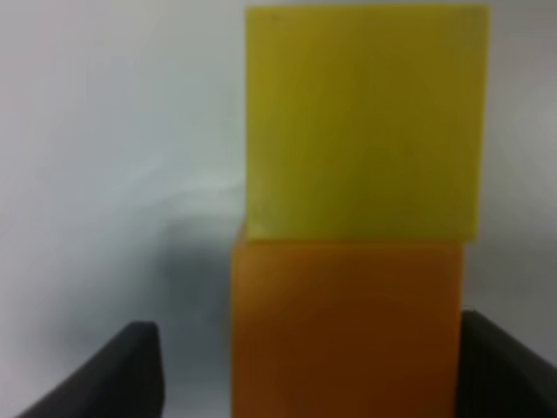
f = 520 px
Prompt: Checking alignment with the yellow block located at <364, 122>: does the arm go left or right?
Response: right

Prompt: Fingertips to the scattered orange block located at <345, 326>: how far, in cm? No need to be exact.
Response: around 2 centimetres

